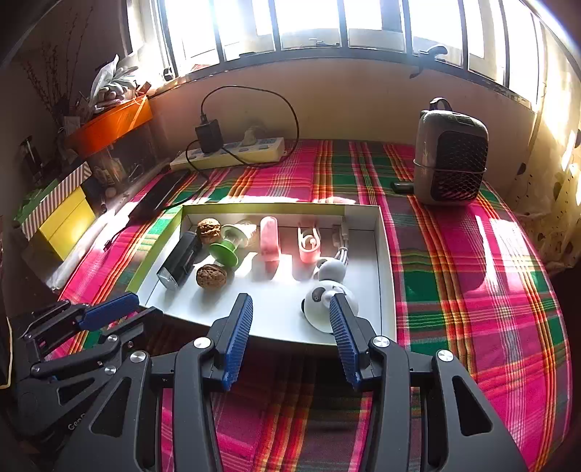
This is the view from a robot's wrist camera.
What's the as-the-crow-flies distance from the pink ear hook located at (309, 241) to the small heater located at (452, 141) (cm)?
21.4

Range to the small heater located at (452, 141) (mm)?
193

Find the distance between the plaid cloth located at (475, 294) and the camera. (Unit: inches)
6.6

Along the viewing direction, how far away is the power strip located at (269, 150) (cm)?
39.0

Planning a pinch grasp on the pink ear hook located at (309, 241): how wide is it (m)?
0.022

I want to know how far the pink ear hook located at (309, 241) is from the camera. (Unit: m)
0.225

